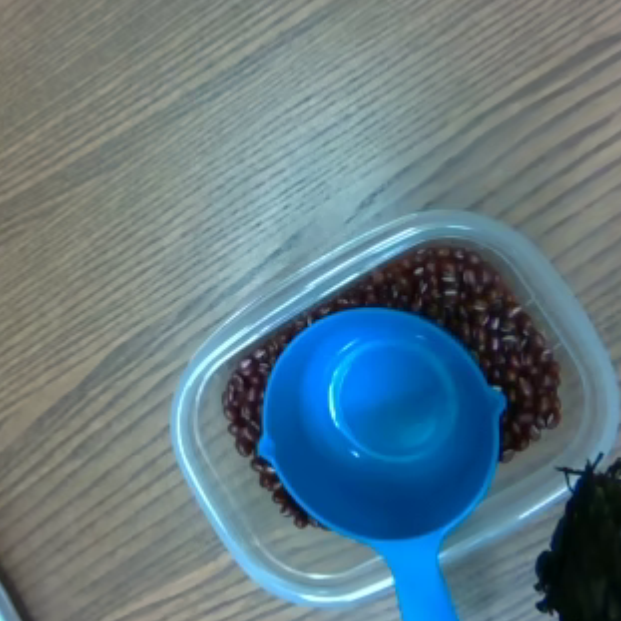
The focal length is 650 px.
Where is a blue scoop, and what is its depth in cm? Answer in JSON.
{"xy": [382, 400], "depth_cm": 27.2}
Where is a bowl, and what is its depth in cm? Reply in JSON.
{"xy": [314, 568], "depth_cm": 25.9}
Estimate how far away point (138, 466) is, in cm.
33.7
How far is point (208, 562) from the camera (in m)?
0.33
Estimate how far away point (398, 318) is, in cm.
23.5
